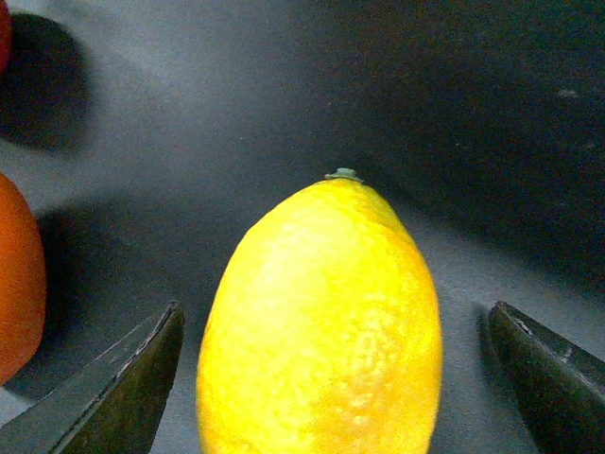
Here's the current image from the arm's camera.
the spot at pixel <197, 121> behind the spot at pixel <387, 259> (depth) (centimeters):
6.8
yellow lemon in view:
Yes.
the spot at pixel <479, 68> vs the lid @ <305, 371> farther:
Lid not found.
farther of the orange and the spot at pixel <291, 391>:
orange
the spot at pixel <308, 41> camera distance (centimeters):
13.6
